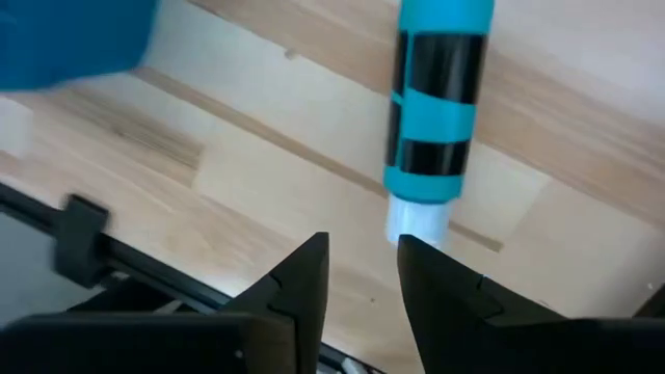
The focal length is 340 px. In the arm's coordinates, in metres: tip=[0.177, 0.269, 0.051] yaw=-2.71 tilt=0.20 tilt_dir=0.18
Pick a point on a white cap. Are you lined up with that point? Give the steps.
White cap: pixel (417, 218)
Where the gripper would land: (377, 189)
Offset right in the image: about 0.018 m
Offset up in the image: about -0.003 m
Image right, in the arm's axes = (cos(yaw), sin(yaw)) = (cos(-2.71), sin(-2.71)) = (-0.908, -0.418)
Image up, in the arm's axes = (-sin(yaw), cos(yaw)) = (0.418, -0.908)
Move = offset right * image right + offset up * image up = 0.018 * (-0.908, -0.418) + (-0.003) * (0.418, -0.908) = (-0.018, -0.005) m
Goal = tip + move = (0.177, 0.269) + (-0.018, -0.005) = (0.159, 0.264) m
Length of the move = sqrt((-0.018)^2 + (-0.005)^2) = 0.019 m
Lined up (within 0.02 m)? 0.019 < 0.02, so yes
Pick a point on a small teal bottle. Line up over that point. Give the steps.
Small teal bottle: pixel (444, 25)
Where the gripper would land: (377, 189)
Offset right in the image: about 0.022 m
Offset up in the image: about 0.069 m
Image right, in the arm's axes = (cos(yaw), sin(yaw)) = (cos(-2.71), sin(-2.71)) = (-0.908, -0.418)
Image up, in the arm's axes = (-sin(yaw), cos(yaw)) = (0.418, -0.908)
Move = offset right * image right + offset up * image up = 0.022 * (-0.908, -0.418) + 0.069 * (0.418, -0.908) = (0.009, -0.072) m
Goal = tip + move = (0.177, 0.269) + (0.009, -0.072) = (0.186, 0.197) m
Length of the move = sqrt(0.009^2 + (-0.072)^2) = 0.073 m
Lined up before the move (within 0.02 m)? 0.073 >= 0.02, so no
